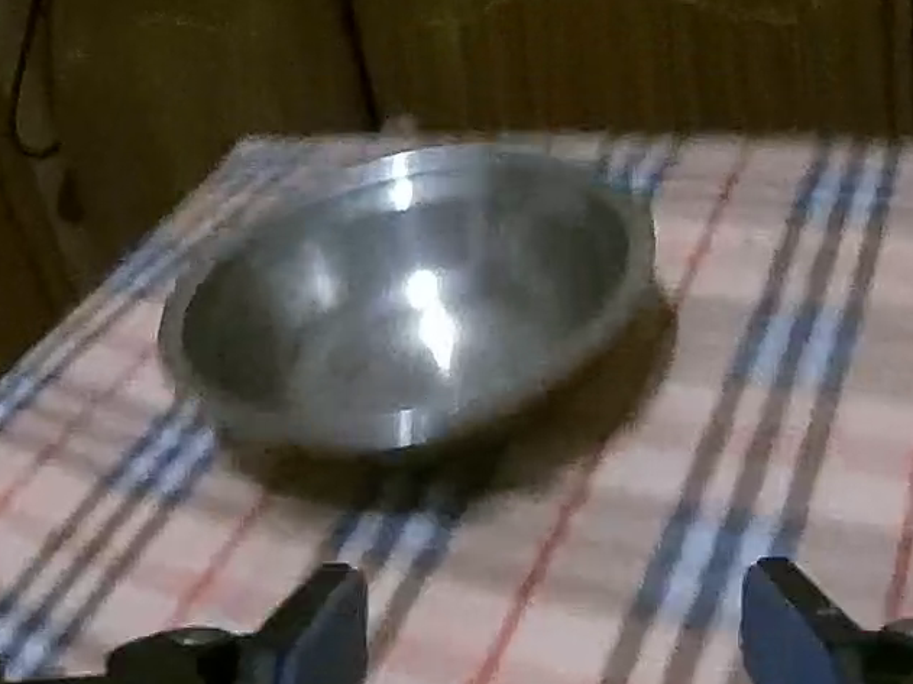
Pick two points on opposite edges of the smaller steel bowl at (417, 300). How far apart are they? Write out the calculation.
True span ~ 15.8 cm
Edges: (209, 416), (621, 192)
Span in the image = sqrt((621 - 209)**2 + (416 - 192)**2) = 469 px
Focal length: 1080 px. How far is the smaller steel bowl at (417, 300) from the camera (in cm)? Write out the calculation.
Depth = focal length * true span / span in the image = 1080 * 15.8 / 469 = 36.4 cm
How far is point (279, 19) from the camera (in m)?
0.742
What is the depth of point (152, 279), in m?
0.476
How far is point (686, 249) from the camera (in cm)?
42.7
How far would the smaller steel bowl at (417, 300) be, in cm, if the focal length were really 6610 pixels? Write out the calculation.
Depth = focal length * true span / span in the image = 6610 * 15.8 / 469 = 222.7 cm
